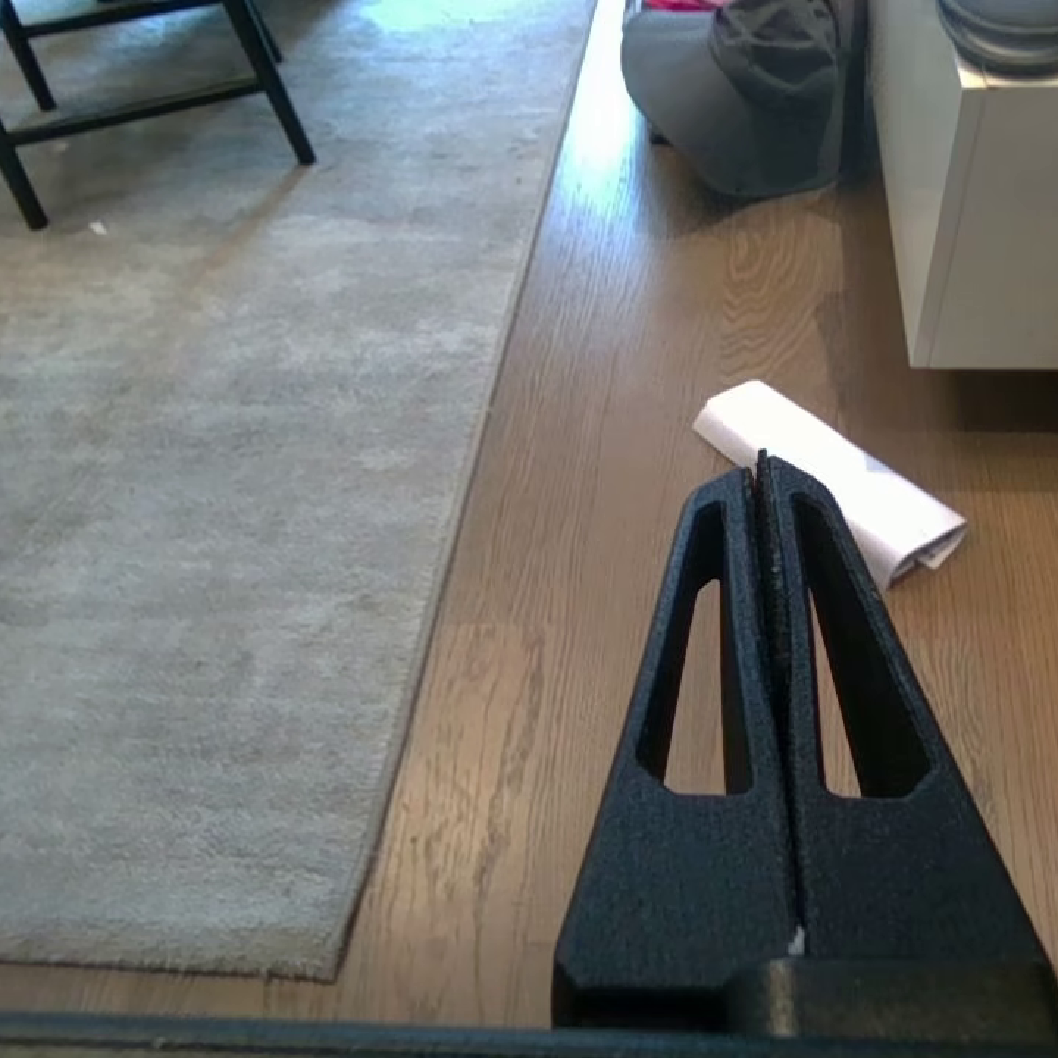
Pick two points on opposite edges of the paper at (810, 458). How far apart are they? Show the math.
Real size ≈ 30.7 cm
Edge pixels: (728, 389), (937, 566)
Apparent size = √((937 - 728)² + (566 - 389)²) = 274 px
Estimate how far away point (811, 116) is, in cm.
129.9
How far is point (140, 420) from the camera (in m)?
1.12
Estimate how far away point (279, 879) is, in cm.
77.6
